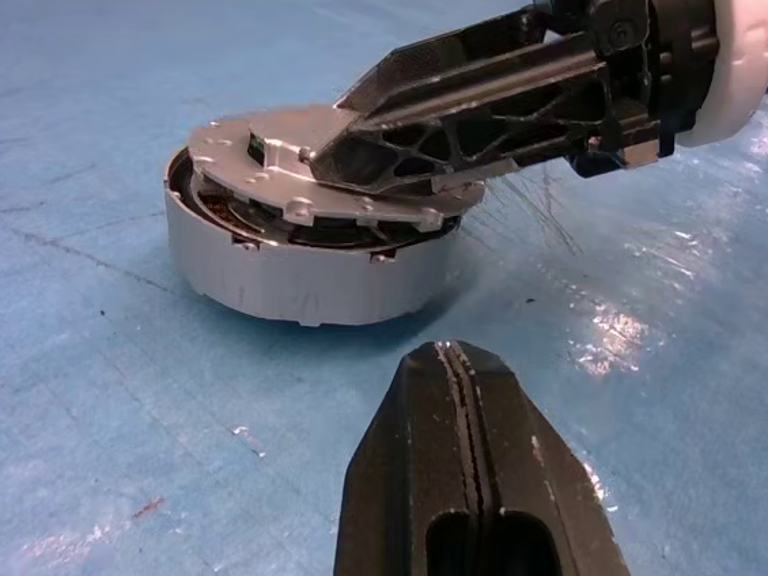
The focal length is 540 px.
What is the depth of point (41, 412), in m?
0.141
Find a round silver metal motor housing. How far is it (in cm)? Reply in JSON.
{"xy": [280, 246], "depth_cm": 14.0}
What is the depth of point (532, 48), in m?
0.123
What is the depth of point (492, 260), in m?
0.214
